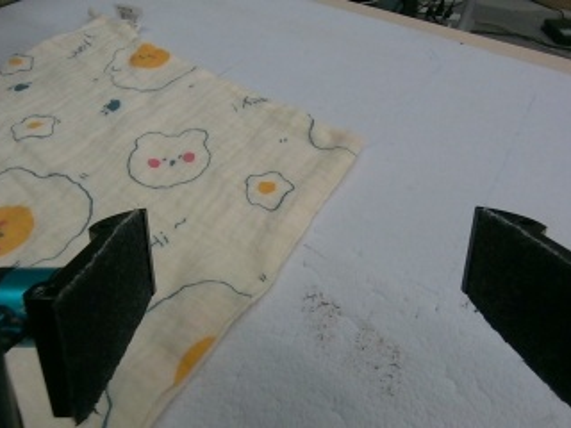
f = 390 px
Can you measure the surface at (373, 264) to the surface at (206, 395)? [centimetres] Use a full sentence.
The surface at (373, 264) and the surface at (206, 395) sit about 9.5 cm from each other.
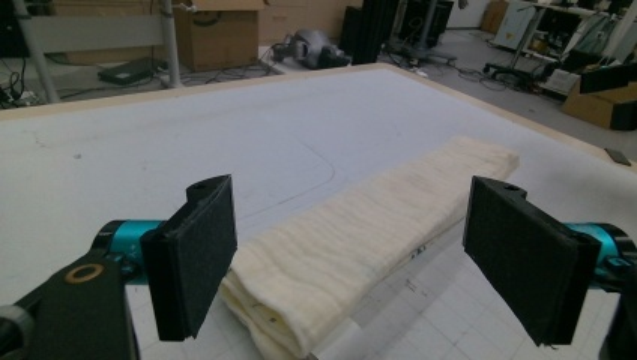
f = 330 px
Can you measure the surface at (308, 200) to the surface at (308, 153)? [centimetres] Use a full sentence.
The surface at (308, 200) and the surface at (308, 153) sit about 7.3 cm from each other.
